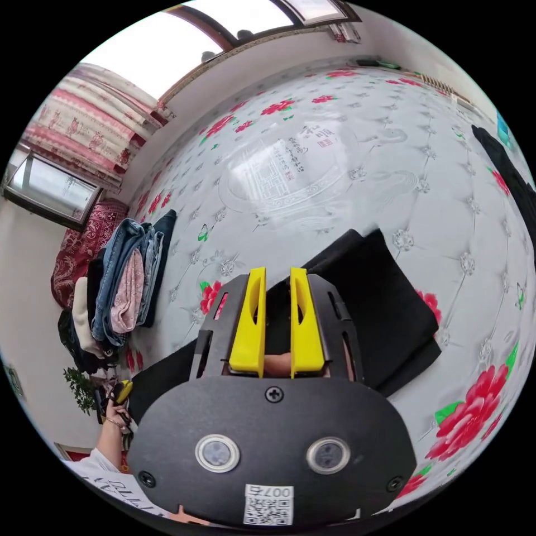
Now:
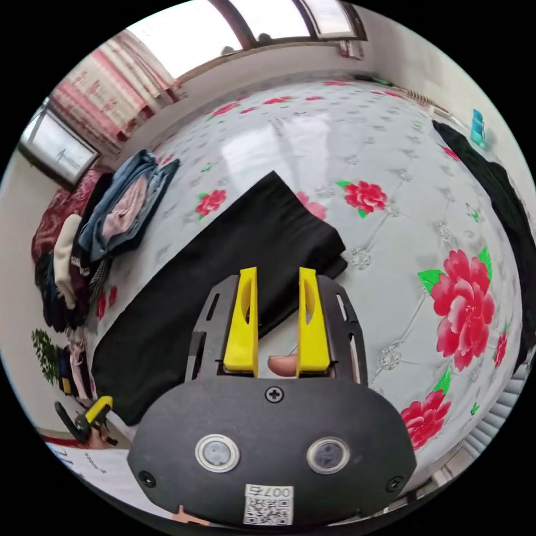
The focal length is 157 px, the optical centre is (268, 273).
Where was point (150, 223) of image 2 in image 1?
[159, 300]
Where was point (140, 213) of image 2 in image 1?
[144, 295]
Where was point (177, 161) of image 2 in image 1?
[172, 212]
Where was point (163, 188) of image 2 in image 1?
[163, 254]
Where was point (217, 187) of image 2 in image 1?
[222, 277]
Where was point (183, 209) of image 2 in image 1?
[189, 299]
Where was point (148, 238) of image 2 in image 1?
[160, 321]
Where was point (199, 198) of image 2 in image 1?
[203, 288]
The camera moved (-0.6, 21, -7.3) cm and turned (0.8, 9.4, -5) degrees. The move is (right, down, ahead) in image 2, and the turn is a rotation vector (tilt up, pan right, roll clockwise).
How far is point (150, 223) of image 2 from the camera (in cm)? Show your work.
In image 1: (159, 300)
Lens distortion: too large to triangulate
Depth ≈ 40.1 cm
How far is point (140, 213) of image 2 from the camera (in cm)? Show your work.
In image 1: (144, 295)
Lens distortion: too large to triangulate
Depth ≈ 35.0 cm
